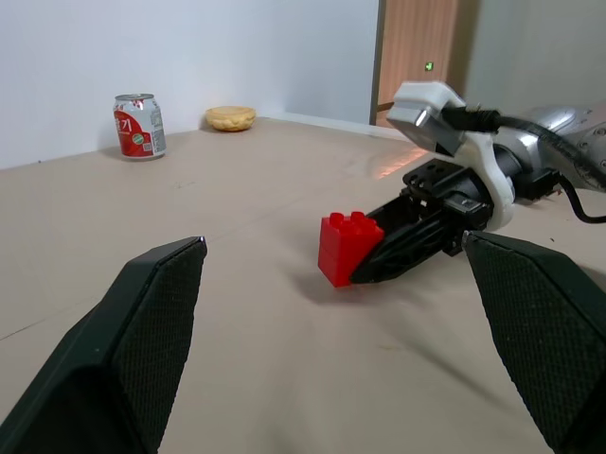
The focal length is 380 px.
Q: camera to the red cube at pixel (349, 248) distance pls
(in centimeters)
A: 23.4 cm
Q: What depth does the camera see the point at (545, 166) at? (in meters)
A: 0.249 m
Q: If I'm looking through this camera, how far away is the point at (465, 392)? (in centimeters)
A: 18.8 cm
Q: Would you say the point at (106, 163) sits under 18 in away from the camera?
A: nope
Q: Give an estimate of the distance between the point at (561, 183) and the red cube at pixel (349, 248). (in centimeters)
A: 15.3 cm
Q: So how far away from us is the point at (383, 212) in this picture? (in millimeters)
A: 274 mm
